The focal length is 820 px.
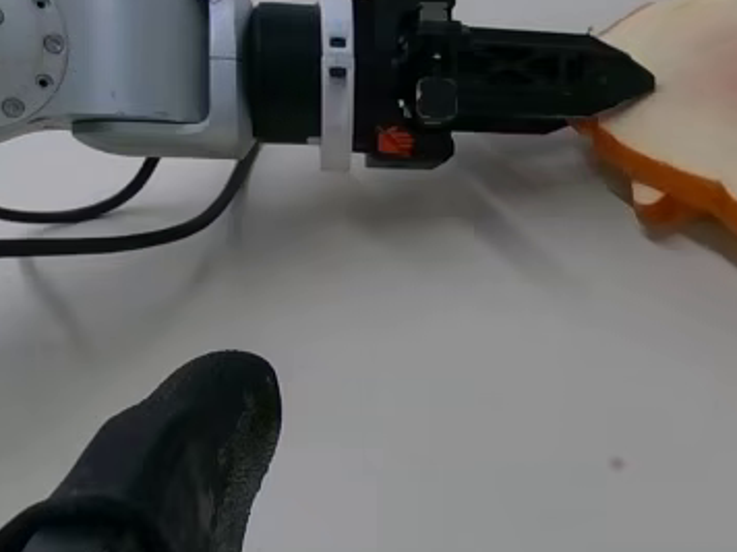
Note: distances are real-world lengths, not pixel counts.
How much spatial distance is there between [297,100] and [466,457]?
5.40 inches

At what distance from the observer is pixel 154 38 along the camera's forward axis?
0.904 ft

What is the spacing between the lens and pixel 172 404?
0.086m

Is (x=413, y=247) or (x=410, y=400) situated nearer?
(x=410, y=400)

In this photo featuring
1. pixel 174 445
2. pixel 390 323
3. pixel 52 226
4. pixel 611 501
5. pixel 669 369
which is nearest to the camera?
pixel 174 445

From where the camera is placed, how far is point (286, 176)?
13.60 inches

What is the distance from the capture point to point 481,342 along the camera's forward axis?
0.254 m

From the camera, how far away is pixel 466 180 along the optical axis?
31.8 centimetres

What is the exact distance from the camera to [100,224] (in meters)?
0.346

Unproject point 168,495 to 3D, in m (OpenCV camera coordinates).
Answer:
(-0.017, 0.019, 0.072)

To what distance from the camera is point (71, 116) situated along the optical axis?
0.900 feet

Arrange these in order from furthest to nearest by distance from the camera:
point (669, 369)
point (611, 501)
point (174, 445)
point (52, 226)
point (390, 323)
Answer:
1. point (52, 226)
2. point (390, 323)
3. point (669, 369)
4. point (611, 501)
5. point (174, 445)

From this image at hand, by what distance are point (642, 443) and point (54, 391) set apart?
18.8 cm

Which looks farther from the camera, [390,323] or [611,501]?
[390,323]

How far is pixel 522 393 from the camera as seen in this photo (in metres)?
0.235

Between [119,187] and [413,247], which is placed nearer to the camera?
[413,247]

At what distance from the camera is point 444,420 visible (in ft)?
0.767

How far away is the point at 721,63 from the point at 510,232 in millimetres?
105

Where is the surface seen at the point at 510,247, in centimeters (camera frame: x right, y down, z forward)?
(5.0, -1.0, 28.5)

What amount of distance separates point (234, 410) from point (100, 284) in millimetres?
242

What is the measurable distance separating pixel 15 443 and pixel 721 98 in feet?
0.862

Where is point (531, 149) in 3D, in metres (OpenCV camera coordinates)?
(0.065, -0.050, 0.326)
